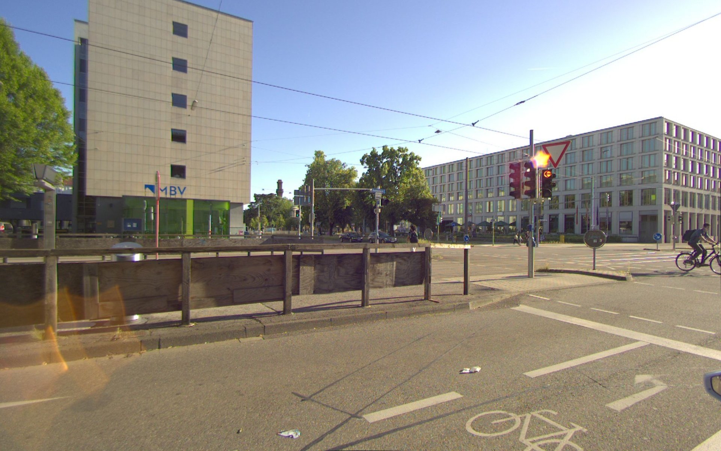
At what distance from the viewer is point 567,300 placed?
7.86 m

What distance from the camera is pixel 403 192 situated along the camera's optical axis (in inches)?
2302

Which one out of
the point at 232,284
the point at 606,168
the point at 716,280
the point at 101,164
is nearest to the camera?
the point at 232,284

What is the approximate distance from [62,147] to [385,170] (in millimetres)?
43677

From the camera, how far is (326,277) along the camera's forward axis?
618 cm

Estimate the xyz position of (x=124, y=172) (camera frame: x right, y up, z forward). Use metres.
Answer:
(-21.66, 4.86, 33.55)

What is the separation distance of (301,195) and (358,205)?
37.9 metres

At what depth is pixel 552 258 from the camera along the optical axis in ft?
63.1

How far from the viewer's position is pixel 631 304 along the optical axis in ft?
24.7

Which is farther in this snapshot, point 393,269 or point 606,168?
point 606,168

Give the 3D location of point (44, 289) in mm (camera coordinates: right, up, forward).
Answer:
(-3637, -669, 4217)

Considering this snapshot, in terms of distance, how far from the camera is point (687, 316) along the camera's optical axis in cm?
662

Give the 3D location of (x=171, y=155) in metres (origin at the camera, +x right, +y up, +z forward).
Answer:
(-18.42, 6.72, 35.42)

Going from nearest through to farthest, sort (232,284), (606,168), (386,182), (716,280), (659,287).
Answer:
(232,284)
(659,287)
(716,280)
(386,182)
(606,168)

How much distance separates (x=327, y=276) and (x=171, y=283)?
2.31m

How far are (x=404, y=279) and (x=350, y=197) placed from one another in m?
69.4

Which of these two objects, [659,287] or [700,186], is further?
[700,186]

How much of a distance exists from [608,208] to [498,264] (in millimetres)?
76679

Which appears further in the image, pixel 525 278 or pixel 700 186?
pixel 700 186

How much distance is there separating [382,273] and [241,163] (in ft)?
116

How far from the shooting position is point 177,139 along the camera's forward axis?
35731mm

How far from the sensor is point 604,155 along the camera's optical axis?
255ft

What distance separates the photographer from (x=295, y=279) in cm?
590
